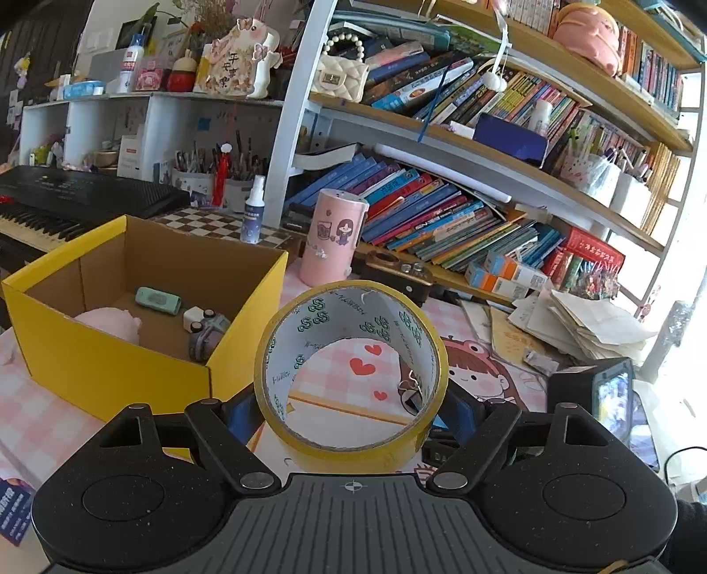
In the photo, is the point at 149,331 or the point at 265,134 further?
the point at 265,134

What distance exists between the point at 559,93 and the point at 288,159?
0.610 meters

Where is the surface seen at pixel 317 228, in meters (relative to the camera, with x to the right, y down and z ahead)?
(-0.061, -0.123, 0.521)

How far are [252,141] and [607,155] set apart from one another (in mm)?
888

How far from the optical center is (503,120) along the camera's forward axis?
0.539m

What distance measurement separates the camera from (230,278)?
14.72 inches

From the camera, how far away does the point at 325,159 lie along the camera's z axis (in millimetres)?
614

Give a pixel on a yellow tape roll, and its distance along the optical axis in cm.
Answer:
(305, 455), 9.8 cm

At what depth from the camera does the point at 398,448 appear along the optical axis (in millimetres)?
101

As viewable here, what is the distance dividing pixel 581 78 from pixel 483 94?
26.5cm

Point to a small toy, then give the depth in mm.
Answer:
(208,331), 324 mm

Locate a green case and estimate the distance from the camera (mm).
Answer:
[158,300], 372 mm

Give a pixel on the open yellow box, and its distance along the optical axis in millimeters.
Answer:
(111, 371), 185 millimeters

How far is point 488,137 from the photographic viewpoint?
0.554m

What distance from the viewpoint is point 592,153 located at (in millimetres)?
492

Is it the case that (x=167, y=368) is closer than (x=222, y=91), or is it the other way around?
(x=167, y=368)

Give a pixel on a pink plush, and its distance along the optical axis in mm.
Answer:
(108, 322), 246 mm

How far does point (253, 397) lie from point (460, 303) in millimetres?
617

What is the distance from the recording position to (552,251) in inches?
26.56

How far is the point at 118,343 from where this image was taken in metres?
0.171

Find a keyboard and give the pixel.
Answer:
(58, 208)

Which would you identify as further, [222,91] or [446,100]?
[446,100]

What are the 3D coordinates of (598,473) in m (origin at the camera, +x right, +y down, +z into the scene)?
(0.054, 0.037, 0.051)
